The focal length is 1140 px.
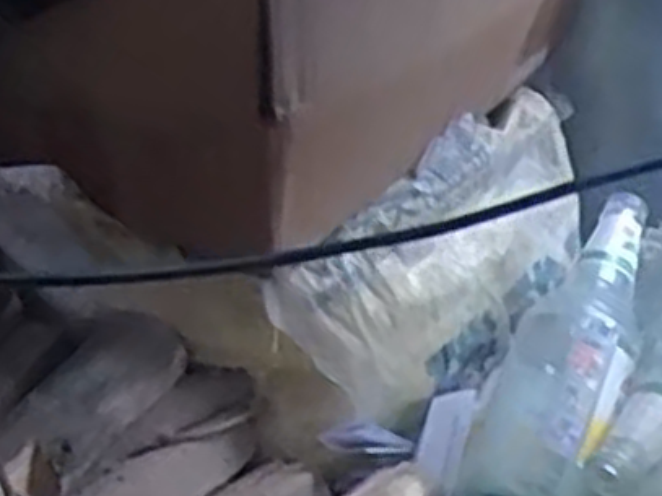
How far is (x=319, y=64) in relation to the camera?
1.871 ft

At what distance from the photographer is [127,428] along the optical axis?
610 mm

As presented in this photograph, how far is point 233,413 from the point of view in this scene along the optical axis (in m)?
0.68

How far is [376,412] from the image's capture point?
2.191 feet

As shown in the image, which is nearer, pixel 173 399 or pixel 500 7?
pixel 173 399

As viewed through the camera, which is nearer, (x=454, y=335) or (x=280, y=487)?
(x=280, y=487)

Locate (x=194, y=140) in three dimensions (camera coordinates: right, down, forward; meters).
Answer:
(-0.071, -0.056, 0.593)

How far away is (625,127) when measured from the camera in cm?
96.1

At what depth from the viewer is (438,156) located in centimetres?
72.8

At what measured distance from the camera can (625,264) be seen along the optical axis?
0.70 metres

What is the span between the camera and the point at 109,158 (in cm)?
59.9

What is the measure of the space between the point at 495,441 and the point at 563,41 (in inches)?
13.53

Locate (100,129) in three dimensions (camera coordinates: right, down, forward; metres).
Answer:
(-0.117, -0.060, 0.576)

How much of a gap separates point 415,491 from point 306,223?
15.9 centimetres

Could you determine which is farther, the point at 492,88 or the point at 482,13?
the point at 492,88

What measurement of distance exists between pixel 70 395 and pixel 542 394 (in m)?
0.28

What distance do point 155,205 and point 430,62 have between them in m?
0.18

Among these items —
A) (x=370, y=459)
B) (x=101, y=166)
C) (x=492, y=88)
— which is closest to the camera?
(x=101, y=166)

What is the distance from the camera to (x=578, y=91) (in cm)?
89.6

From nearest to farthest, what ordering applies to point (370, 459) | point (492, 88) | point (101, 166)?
point (101, 166) → point (370, 459) → point (492, 88)

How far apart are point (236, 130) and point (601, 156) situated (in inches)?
17.09

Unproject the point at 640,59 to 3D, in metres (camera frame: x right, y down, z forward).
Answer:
(0.253, -0.154, 0.962)

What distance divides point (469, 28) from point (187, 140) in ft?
0.64
